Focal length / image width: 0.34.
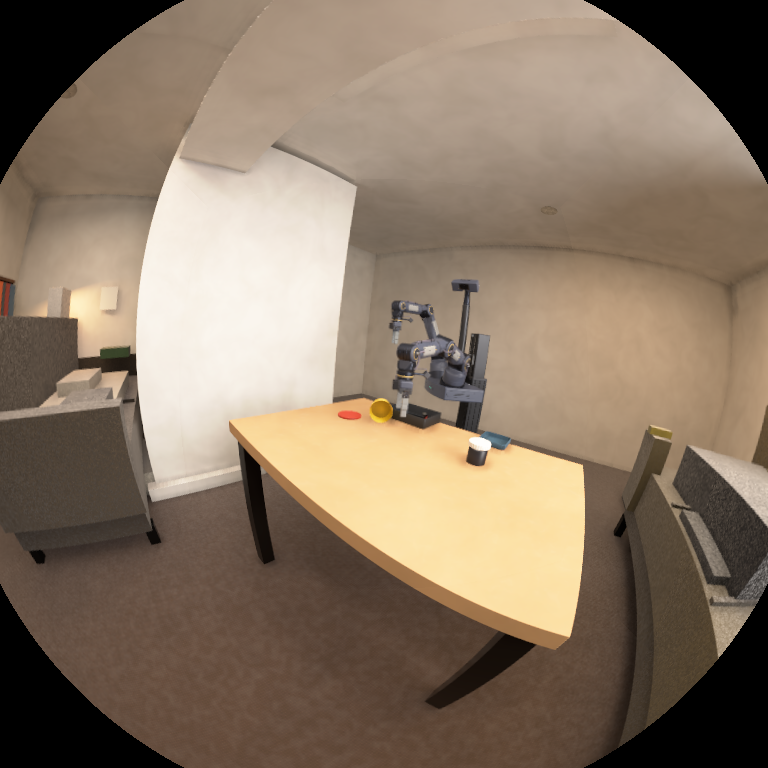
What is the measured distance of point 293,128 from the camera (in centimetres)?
115.4

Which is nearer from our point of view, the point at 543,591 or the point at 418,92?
the point at 543,591

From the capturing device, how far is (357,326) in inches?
182.04

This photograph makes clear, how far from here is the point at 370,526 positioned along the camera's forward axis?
48.6cm

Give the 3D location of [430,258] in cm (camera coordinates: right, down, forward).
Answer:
(75.4, -203.4, 385.3)

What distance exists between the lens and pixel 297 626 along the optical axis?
725 millimetres

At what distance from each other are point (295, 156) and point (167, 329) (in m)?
1.729

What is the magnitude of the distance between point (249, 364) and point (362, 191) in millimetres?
2064

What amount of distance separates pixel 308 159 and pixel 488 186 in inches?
63.51

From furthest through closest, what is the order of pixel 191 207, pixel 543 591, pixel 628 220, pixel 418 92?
pixel 628 220 > pixel 191 207 > pixel 418 92 > pixel 543 591

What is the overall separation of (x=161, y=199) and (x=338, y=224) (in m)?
1.510

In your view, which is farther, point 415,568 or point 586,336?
point 586,336

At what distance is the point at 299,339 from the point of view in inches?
79.57

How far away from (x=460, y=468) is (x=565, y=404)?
9.484ft

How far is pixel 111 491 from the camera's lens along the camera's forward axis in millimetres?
640

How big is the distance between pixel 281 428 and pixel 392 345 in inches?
145.81

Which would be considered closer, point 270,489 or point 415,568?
point 415,568

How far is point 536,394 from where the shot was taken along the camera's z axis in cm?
303.3

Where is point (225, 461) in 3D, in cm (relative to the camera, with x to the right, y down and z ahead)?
(-121.1, 59.2, 168.1)

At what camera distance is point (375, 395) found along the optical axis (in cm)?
484.8

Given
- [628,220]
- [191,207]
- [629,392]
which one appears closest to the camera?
[191,207]

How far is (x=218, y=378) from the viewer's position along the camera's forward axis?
155.7 cm

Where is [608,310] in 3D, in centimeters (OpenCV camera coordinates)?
(277.0, -90.7, 228.9)
